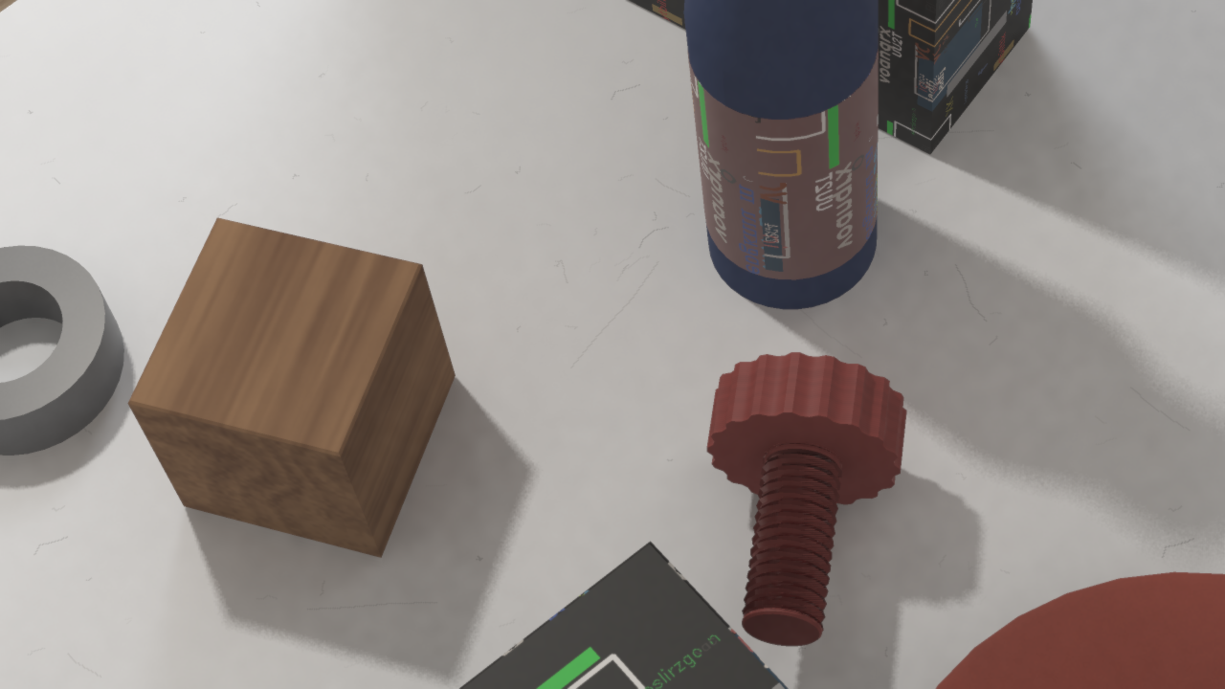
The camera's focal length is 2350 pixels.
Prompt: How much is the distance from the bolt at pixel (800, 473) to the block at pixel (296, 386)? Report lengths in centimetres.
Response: 12.4 centimetres

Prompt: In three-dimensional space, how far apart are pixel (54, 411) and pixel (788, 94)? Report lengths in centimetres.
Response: 21.5 centimetres

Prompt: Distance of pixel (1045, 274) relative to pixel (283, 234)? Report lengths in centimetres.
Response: 20.2 centimetres

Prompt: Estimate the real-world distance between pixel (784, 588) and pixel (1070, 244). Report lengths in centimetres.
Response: 14.3 centimetres

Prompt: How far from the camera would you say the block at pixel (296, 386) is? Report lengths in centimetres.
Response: 56.7 centimetres

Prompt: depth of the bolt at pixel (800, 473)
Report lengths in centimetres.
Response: 57.0 centimetres

